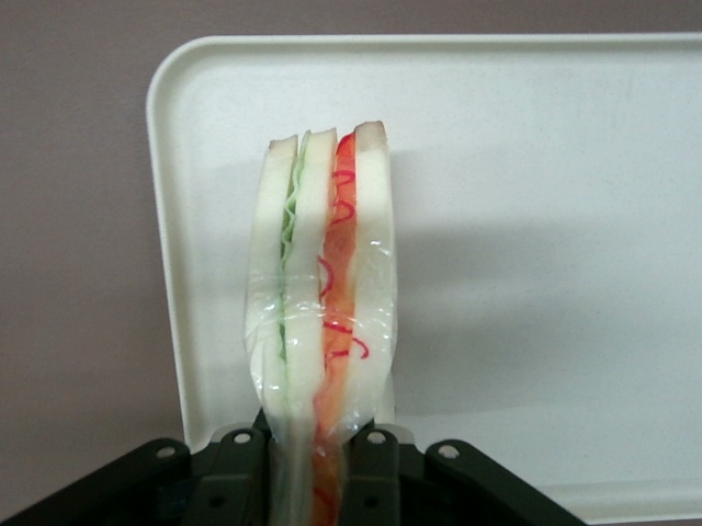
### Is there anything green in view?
Yes, there is a thin, wavy green layer.

### Camera distance of point x=143, y=15? Reply in plain English.
194 mm or so.

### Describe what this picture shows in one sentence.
A robot gripper holds a sandwich in clear wrap over a pale, empty tray on a brownish-grey surface.

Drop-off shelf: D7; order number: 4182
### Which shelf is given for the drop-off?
The drop-off shelf is D7.

### Of the sandwich @ x=321, y=296 and point x=485, y=56, which one is farther from the camera? Reply in plain English.
Point x=485, y=56 is farther.

### depth from camera for point x=285, y=44
Reply in plain English.
Around 192 mm.

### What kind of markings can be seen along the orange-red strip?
It has thin, curly pinkish-red lines along it.

### Is it the case that point x=293, y=80 is closer to the camera than point x=355, y=181? (Y/N)
N

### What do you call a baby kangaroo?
A joey

